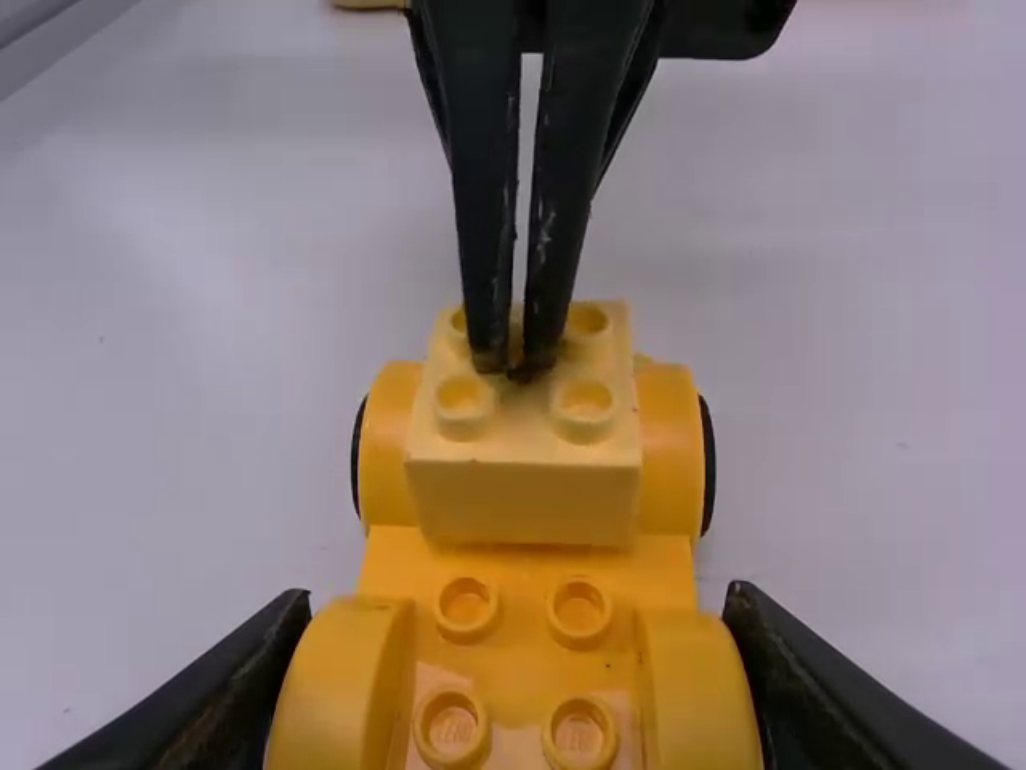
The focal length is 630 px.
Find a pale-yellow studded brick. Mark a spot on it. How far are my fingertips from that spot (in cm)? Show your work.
Where the fingertips would meet: at (519, 623), depth: about 9.5 cm
Pale-yellow studded brick: at (525, 501), depth: about 8.6 cm
Ahead = object depth - fingertip depth = 8.6 - 9.5 = -0.9 cm
Right of the fingertips: about 0.1 cm
Down from the fingertips: about -2.0 cm
Total distance = sqrt(ahead^2 + right^2 + down^2) = sqrt((-0.9)^2 + 0.1^2 + (-2.0)^2) = 2.2 cm
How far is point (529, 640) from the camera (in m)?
0.09
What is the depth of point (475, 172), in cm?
7.3
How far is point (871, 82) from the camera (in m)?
0.25
